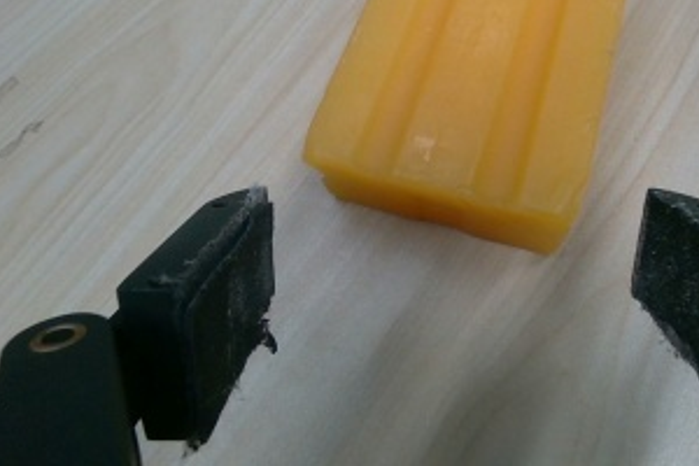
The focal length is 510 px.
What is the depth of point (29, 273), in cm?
16.1
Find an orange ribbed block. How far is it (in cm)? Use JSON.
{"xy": [476, 71], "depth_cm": 13.1}
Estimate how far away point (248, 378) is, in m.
0.140
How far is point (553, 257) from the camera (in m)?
0.142
